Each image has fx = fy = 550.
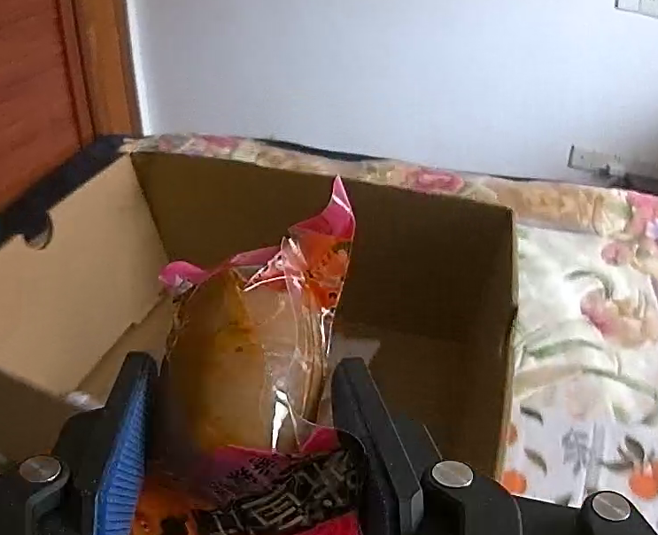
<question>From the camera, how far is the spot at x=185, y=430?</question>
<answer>about 0.10m</answer>
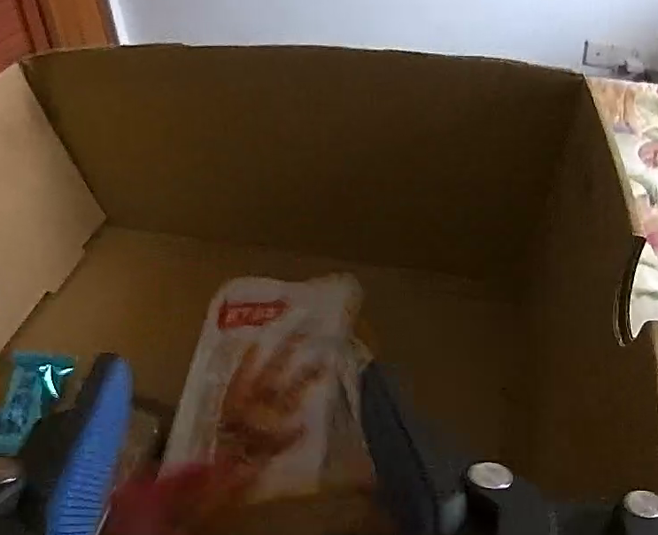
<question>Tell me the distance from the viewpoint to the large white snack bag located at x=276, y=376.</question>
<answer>about 0.22m</answer>
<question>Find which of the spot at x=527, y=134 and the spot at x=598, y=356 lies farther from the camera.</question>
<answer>the spot at x=527, y=134</answer>
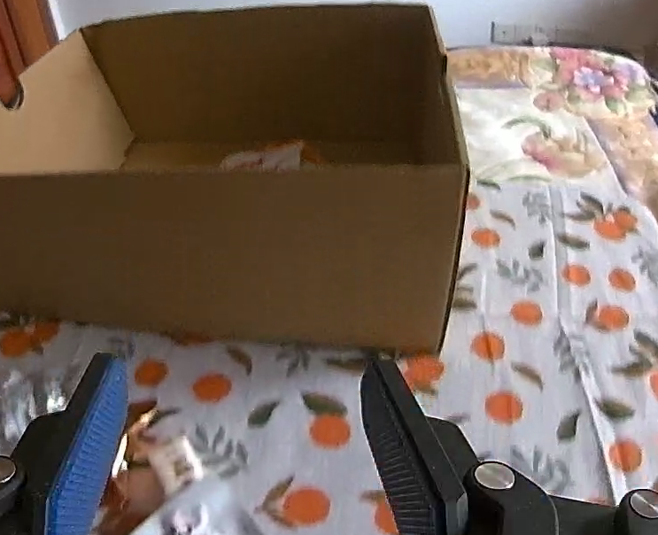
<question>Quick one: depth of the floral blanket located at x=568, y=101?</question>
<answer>about 1.04m</answer>
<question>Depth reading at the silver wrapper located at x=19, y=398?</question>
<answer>about 0.26m</answer>
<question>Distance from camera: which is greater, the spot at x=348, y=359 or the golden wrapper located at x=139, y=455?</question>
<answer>the spot at x=348, y=359</answer>
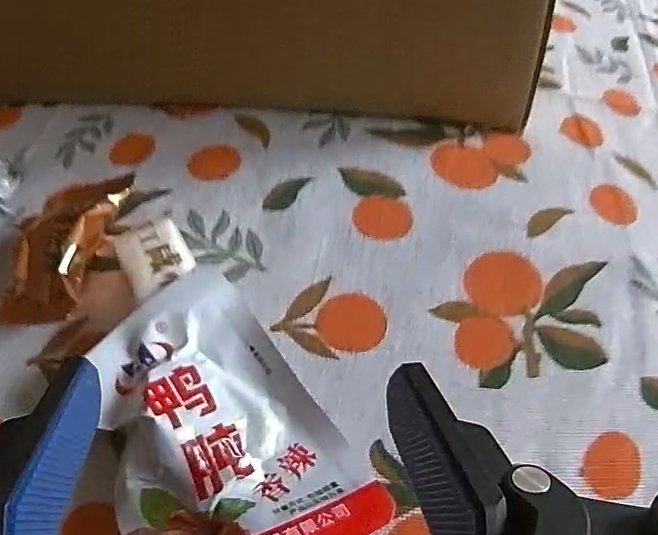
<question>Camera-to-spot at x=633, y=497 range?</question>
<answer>about 0.13m</answer>
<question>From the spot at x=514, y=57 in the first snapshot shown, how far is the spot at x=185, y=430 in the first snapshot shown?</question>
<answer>about 1.91m</answer>
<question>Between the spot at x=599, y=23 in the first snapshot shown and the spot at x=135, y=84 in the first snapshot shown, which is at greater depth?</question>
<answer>the spot at x=135, y=84 in the first snapshot shown</answer>
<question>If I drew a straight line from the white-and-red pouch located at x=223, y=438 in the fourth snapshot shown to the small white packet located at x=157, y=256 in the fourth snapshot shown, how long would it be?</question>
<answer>about 0.06m</answer>
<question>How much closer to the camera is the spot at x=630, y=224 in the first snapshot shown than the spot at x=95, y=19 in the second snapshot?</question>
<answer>0.71m</answer>
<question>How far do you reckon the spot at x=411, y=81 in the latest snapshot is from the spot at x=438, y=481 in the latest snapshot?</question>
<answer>about 0.15m</answer>
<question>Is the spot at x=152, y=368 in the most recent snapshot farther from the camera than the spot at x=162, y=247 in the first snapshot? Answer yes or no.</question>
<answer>no</answer>
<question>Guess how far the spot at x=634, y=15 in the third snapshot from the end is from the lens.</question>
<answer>about 1.46m</answer>
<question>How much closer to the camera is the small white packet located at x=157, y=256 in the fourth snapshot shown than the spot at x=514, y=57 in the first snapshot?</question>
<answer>1.55m</answer>
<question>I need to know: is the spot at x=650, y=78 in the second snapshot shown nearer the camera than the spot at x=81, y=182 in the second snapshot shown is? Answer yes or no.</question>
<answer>no</answer>
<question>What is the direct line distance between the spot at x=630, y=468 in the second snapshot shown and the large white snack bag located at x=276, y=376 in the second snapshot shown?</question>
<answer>about 0.15m</answer>
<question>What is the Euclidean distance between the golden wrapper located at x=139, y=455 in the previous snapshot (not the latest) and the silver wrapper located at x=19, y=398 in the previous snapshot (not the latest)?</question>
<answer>about 0.08m</answer>
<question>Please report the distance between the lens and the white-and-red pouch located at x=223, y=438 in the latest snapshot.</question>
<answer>about 0.13m</answer>
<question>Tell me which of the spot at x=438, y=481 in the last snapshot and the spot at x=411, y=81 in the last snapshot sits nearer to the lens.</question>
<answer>the spot at x=438, y=481 in the last snapshot</answer>
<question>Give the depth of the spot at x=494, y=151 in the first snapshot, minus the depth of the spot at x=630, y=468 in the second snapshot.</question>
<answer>1.83m</answer>
